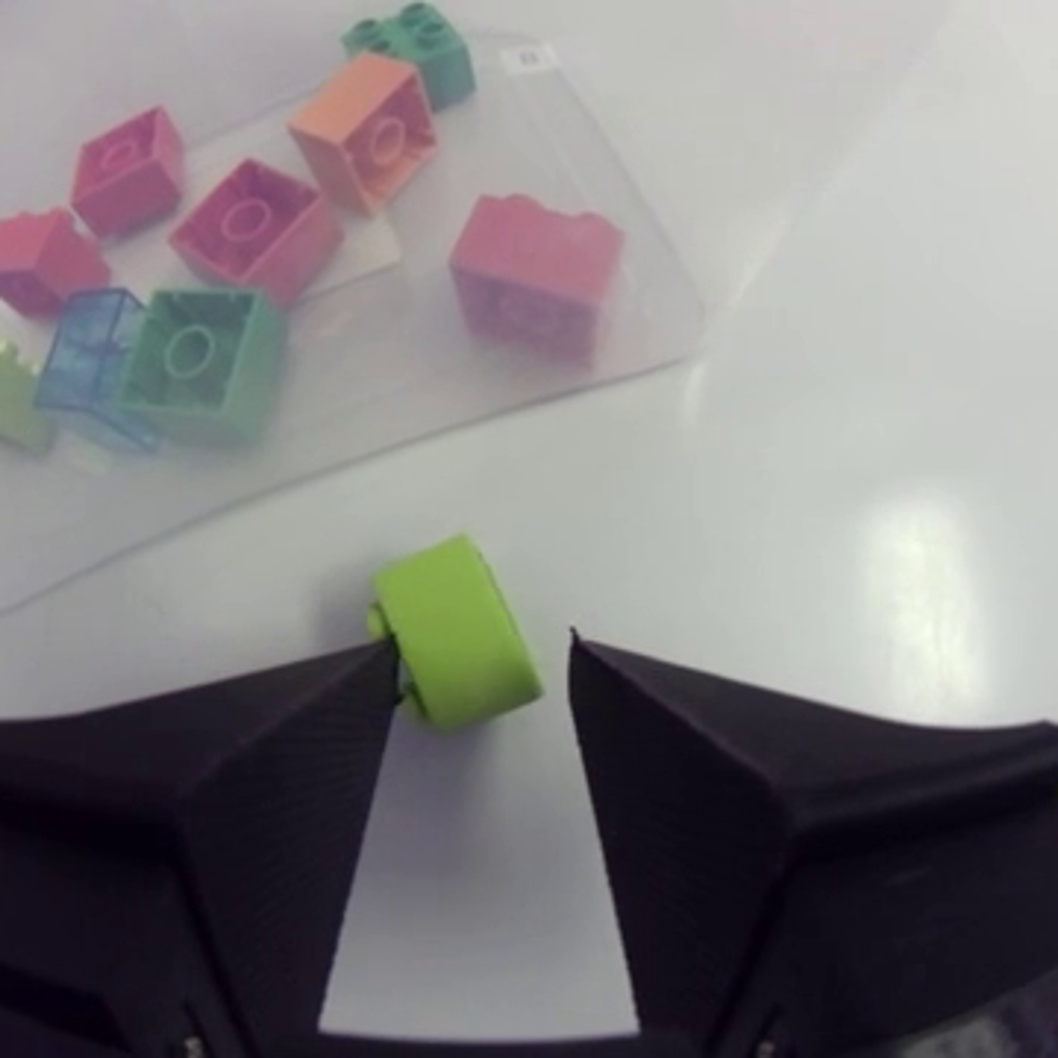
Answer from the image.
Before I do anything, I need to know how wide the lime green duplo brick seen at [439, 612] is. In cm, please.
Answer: The breadth of the lime green duplo brick seen at [439, 612] is about 1.8 centimeters.
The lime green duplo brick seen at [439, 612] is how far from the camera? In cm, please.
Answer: Seen from the camera, the lime green duplo brick seen at [439, 612] lies at a depth of 10.3 centimeters.
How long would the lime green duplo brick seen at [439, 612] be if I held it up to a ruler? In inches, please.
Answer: The maximum extent of the lime green duplo brick seen at [439, 612] is roughly 1.1 inches.
